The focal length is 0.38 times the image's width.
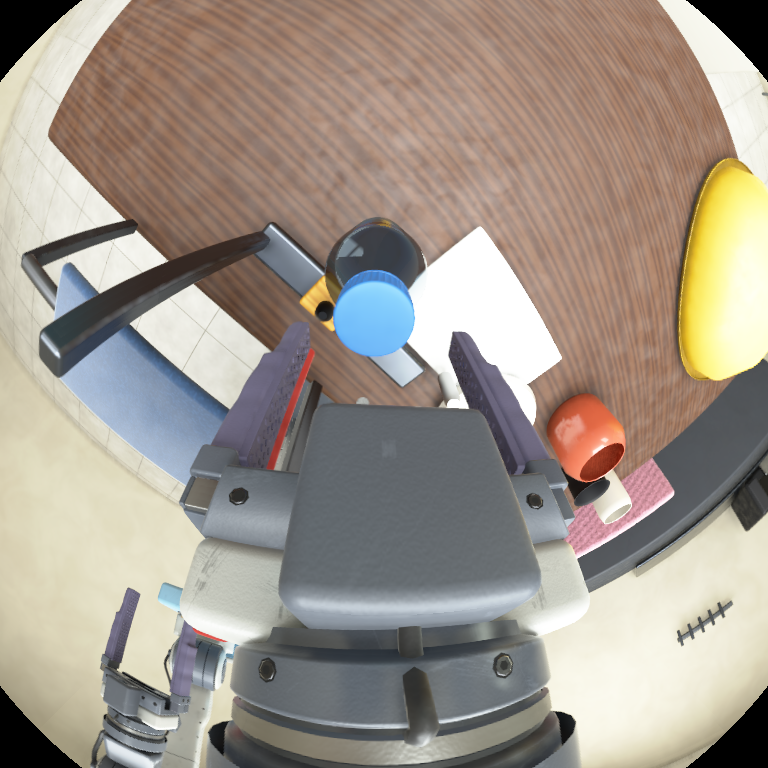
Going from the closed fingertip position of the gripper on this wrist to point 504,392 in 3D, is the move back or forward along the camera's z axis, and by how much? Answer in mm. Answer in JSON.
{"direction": "back", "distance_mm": 53}

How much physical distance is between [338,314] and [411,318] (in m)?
0.029

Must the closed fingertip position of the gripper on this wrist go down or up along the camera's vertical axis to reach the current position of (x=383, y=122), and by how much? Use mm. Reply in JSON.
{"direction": "up", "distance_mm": 283}

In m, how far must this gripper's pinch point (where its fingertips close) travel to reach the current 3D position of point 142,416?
0.202

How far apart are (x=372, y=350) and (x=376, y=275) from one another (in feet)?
0.105

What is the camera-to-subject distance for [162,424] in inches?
7.35

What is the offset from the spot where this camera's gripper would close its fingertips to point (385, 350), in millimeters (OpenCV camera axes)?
(3, 12, -42)

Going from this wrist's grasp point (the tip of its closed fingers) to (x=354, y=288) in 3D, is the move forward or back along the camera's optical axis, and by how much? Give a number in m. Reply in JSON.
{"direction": "back", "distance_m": 0.057}

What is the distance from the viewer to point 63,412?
1.473 meters

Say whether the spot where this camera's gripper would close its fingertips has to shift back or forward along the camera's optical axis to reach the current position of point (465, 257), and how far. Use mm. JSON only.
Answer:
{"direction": "forward", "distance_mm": 177}

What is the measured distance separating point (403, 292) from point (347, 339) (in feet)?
0.100

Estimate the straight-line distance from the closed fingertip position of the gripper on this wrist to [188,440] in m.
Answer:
0.172

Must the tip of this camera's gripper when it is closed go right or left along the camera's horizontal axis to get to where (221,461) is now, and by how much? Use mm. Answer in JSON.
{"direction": "left", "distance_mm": 43}

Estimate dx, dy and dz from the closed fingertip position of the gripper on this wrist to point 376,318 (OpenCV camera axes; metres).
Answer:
(-0.001, 0.000, -0.050)

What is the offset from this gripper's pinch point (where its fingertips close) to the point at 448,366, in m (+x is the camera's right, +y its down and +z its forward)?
(0.099, 0.000, 0.268)

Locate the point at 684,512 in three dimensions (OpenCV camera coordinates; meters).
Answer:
(1.755, 0.751, 0.949)

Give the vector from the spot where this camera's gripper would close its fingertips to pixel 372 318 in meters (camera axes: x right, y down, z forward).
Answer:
(-0.003, 0.000, -0.050)

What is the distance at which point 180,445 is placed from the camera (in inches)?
7.85

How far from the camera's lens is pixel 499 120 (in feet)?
0.794

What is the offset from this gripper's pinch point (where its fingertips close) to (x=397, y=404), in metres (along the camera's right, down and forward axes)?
(0.024, 0.060, 0.316)
